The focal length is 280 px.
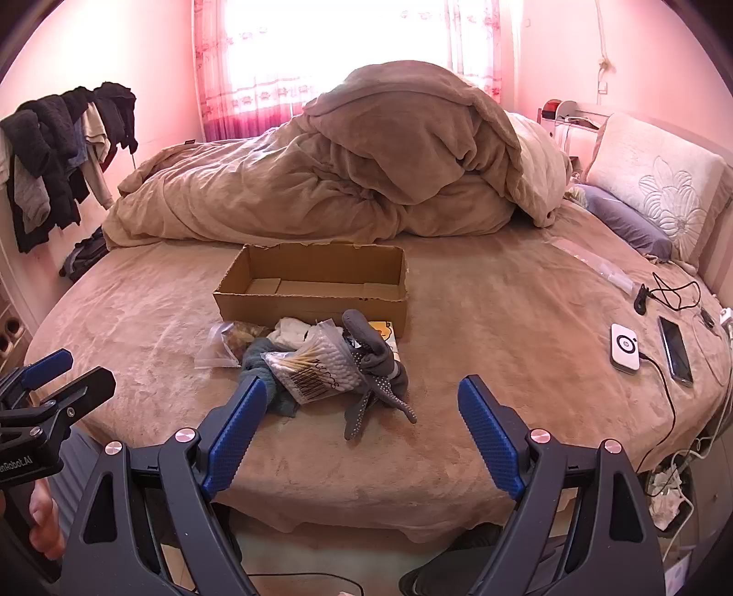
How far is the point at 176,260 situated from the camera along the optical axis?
55.6 cm

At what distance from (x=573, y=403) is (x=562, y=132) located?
5.859 feet

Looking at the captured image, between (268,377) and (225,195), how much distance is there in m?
0.458

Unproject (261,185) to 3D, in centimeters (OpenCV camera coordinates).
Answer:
(-20.3, -23.1, 51.2)

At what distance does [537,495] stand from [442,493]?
227mm

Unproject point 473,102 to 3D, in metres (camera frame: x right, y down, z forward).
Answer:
(0.187, -0.330, 0.360)

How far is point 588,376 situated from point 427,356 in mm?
239

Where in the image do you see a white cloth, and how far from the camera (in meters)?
[293,330], 0.333 meters

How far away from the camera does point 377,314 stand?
336 millimetres

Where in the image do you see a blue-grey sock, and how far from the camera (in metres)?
(256, 354), 0.299 metres

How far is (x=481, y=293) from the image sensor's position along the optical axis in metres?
0.433

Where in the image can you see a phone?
[676, 353]

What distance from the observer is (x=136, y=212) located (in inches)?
24.18

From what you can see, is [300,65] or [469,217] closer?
[469,217]

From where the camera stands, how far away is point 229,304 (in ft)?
1.137

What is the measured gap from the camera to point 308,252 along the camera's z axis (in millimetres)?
427

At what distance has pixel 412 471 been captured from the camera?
0.237 metres

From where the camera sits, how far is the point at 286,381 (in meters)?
0.268

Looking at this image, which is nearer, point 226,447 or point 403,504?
point 226,447

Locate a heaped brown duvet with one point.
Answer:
[367,174]
